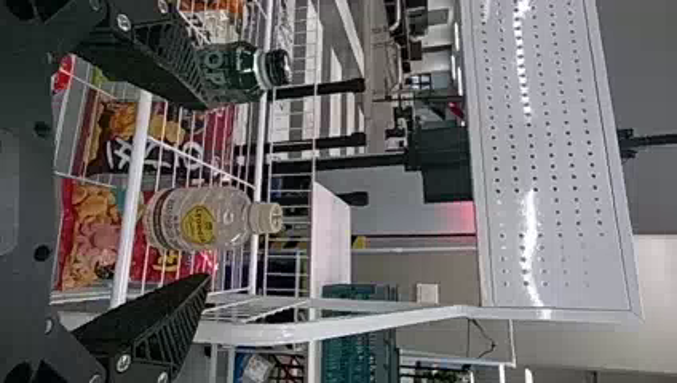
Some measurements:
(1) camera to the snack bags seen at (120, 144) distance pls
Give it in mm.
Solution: 546 millimeters
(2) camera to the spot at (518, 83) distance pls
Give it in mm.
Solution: 504 millimeters
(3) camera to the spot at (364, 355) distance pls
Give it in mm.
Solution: 1167 millimeters
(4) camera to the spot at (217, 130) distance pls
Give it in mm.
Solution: 592 millimeters
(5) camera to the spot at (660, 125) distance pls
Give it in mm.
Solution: 2299 millimeters
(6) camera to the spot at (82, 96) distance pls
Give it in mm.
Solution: 564 millimeters
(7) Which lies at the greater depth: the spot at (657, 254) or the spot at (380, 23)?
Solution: the spot at (380, 23)
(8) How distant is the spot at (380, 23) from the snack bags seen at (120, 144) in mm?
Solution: 6996 millimeters
